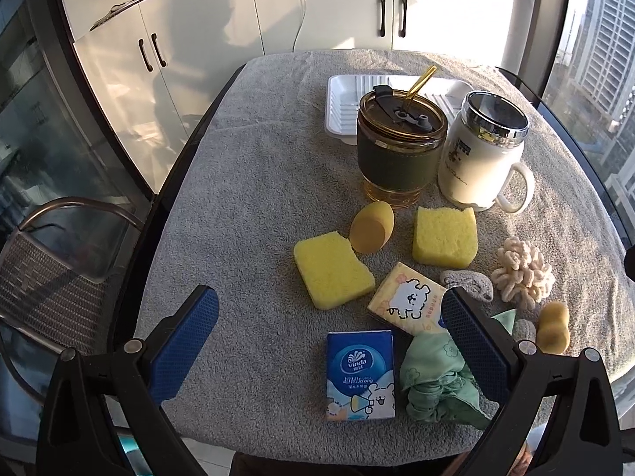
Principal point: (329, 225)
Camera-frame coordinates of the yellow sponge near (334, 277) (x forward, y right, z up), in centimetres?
(22.9, 0.5, -5.5)
